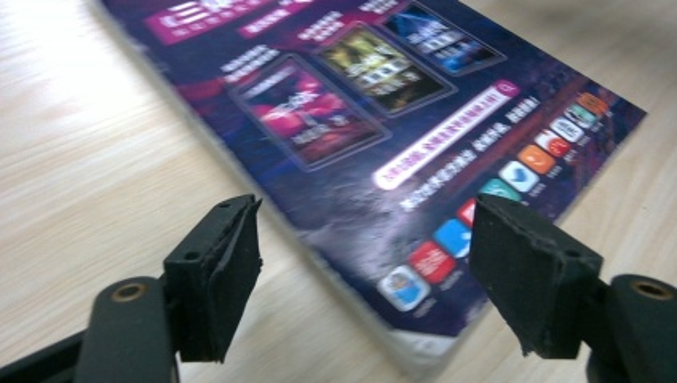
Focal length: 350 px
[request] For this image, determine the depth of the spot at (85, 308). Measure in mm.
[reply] About 116mm
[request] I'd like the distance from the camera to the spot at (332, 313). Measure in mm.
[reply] About 121mm
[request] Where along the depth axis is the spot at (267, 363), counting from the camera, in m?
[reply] About 0.11m
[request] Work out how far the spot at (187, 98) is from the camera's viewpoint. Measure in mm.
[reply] About 157mm
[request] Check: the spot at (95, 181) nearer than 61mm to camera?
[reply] No
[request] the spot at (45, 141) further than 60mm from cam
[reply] Yes
